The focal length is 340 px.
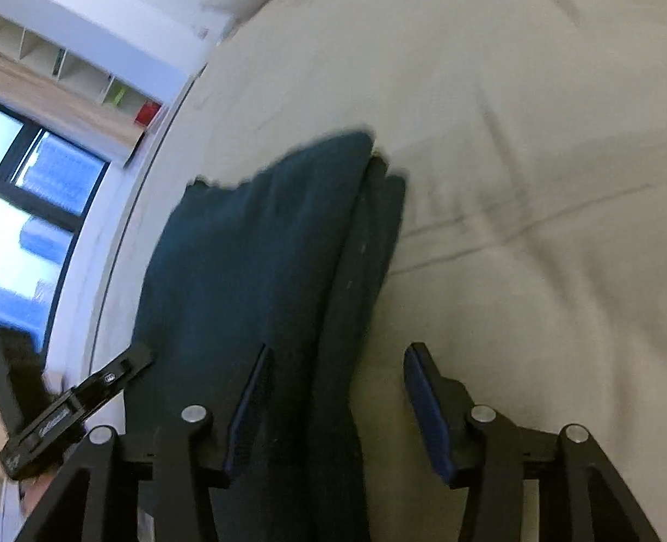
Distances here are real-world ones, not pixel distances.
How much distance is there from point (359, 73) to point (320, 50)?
134 millimetres

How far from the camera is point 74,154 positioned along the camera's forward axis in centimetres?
183.4

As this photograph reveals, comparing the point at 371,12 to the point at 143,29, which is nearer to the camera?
the point at 371,12

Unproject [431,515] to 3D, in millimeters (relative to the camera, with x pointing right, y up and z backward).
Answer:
(41, -105, -112)

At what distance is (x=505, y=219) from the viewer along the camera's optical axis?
152 millimetres

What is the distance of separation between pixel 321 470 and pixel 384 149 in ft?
0.677

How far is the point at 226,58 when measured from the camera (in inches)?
32.47

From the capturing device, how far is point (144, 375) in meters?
0.256

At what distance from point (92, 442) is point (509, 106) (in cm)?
24.9

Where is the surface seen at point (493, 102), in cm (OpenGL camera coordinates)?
(10.1, 10.7, -17.7)

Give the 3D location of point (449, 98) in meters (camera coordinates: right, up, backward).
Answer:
(0.081, 0.120, -0.202)

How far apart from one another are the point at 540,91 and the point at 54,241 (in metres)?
2.579

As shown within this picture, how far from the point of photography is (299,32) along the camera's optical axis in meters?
0.469

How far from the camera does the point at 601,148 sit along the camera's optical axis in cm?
12.2

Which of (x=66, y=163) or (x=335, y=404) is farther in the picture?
(x=66, y=163)

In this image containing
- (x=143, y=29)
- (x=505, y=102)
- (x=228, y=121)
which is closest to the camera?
(x=505, y=102)

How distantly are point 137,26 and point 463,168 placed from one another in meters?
2.218

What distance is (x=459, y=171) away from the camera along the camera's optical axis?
0.181 metres

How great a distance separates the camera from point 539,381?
11.3 centimetres

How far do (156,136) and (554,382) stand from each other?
1.829m

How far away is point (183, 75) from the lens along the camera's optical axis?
5.277 ft

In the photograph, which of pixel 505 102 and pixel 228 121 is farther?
pixel 228 121

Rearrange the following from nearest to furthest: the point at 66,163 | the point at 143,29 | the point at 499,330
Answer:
the point at 499,330 → the point at 143,29 → the point at 66,163
